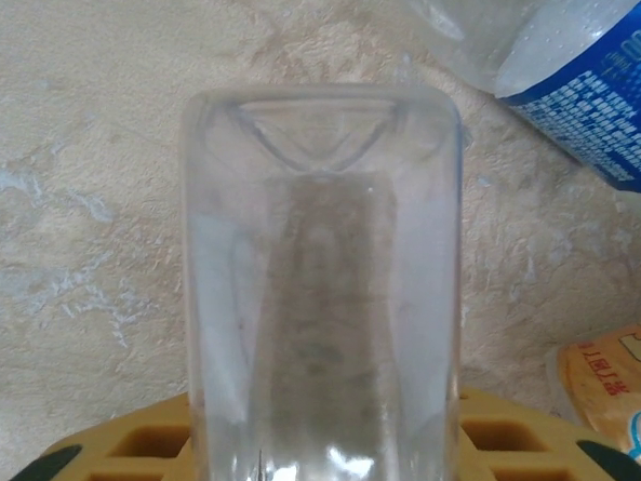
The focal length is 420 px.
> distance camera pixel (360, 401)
0.061 m from the camera.
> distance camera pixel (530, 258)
Estimated at 0.126 m.
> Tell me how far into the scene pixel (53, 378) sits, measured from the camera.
I'd say 0.115 m.
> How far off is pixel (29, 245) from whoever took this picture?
The depth is 0.116 m.
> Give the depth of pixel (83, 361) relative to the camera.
Somewhere near 0.115 m.
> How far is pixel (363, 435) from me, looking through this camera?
Around 0.060 m.
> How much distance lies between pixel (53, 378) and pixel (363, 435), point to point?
The distance is about 0.097 m.
